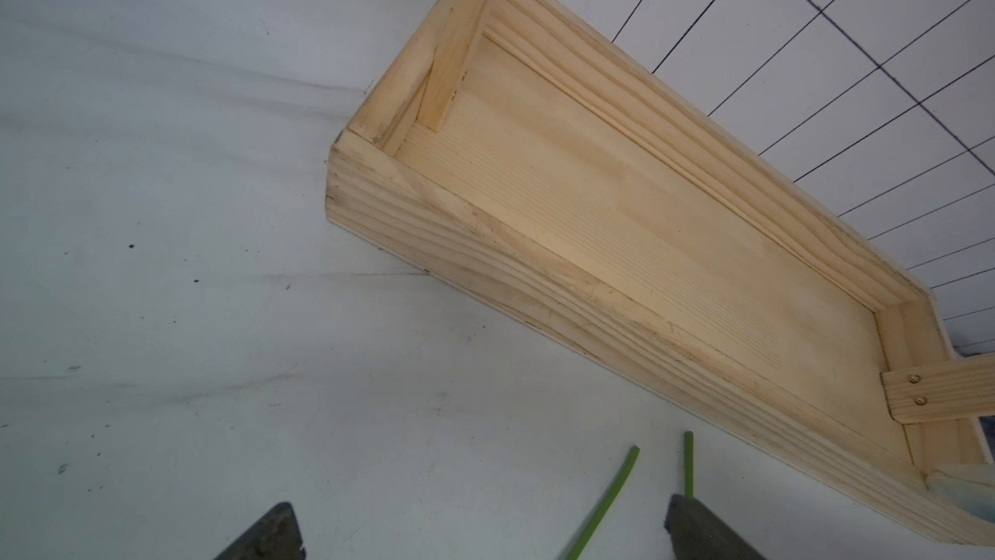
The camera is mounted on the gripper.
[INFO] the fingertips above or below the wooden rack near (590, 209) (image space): below
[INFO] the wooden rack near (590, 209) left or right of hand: right
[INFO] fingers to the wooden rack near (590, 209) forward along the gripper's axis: 0.226 m
